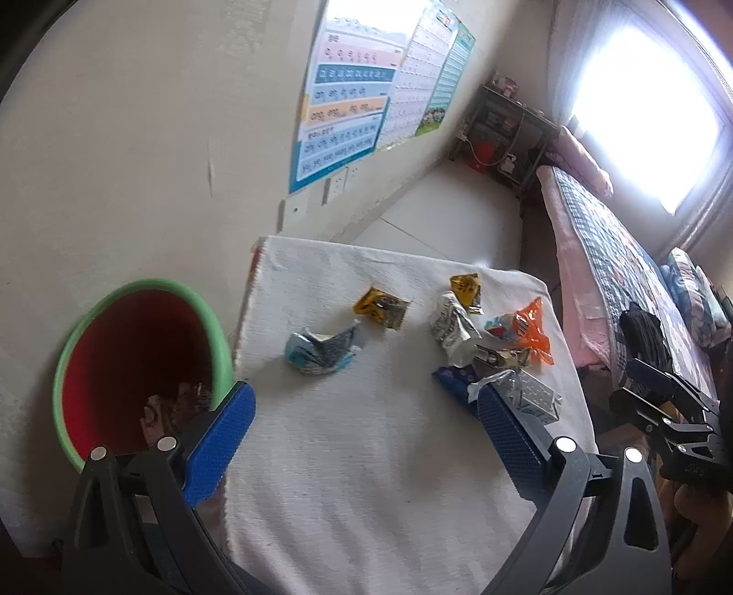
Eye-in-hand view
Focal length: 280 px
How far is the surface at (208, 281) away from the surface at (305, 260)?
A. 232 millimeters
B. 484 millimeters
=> A
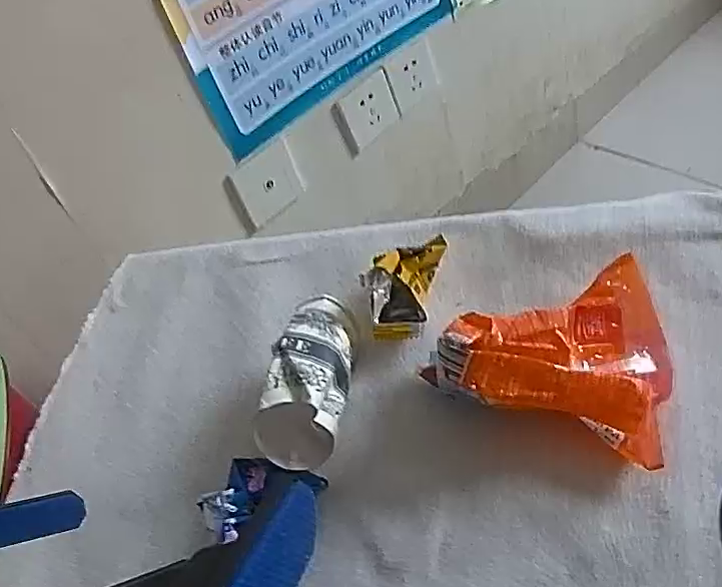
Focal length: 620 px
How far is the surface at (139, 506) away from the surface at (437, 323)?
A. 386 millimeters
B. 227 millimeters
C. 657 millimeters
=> B
